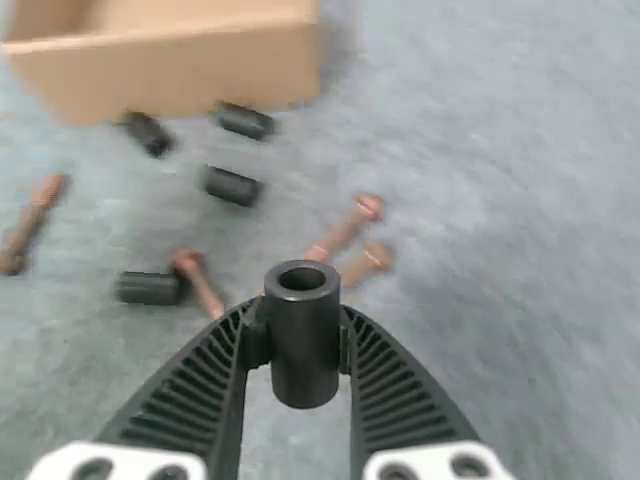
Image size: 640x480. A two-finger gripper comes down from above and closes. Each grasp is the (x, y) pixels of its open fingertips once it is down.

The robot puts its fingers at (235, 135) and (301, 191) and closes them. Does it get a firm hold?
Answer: No

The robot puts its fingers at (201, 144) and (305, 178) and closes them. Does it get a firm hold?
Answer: No

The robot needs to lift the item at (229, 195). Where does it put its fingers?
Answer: [[217, 216], [247, 168]]

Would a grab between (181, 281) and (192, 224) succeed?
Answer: No

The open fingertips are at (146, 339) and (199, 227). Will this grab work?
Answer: Yes

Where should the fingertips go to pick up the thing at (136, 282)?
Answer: [[166, 327], [192, 237]]

